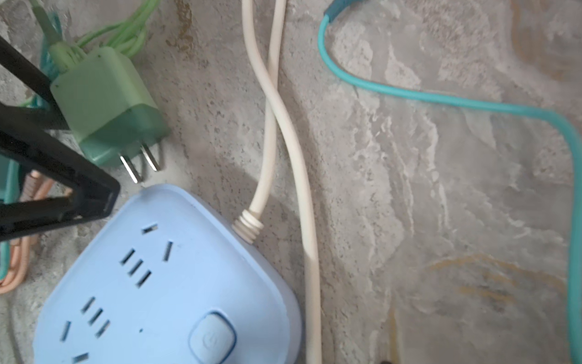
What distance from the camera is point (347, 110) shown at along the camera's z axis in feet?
0.518

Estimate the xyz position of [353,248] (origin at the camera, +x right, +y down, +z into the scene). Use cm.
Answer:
(2.7, 2.8, 13.6)

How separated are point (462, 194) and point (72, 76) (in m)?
0.198

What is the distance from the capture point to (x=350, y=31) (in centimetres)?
17.3

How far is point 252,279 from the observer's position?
0.111 m

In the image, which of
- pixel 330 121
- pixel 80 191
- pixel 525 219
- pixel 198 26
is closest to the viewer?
pixel 80 191

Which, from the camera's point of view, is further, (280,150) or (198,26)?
(198,26)

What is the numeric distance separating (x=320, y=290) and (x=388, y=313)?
0.094ft

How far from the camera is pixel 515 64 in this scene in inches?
5.78

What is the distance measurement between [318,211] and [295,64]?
0.262 feet

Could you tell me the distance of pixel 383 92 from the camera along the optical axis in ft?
0.503

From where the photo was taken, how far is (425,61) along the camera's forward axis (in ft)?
0.515

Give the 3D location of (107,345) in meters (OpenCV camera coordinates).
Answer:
(-0.073, 0.061, 0.113)

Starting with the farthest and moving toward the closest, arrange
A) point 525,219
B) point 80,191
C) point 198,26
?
point 198,26
point 525,219
point 80,191

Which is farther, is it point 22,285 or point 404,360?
point 22,285

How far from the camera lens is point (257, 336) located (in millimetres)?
104

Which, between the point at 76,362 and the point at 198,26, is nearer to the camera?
the point at 76,362

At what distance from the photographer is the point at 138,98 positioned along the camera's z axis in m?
0.157

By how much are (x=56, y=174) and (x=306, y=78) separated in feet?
0.400

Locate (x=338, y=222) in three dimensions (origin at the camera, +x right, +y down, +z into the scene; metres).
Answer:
(0.021, 0.018, 0.141)

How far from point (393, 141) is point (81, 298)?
0.153 meters

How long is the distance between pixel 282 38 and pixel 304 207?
99mm

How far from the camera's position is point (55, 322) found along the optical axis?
12.2cm
